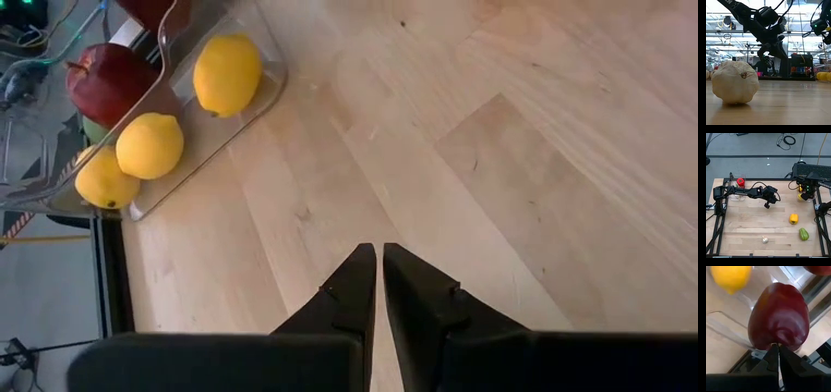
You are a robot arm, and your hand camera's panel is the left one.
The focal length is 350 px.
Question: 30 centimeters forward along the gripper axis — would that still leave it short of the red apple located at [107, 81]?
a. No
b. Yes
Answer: a

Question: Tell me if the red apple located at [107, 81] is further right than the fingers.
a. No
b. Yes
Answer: a

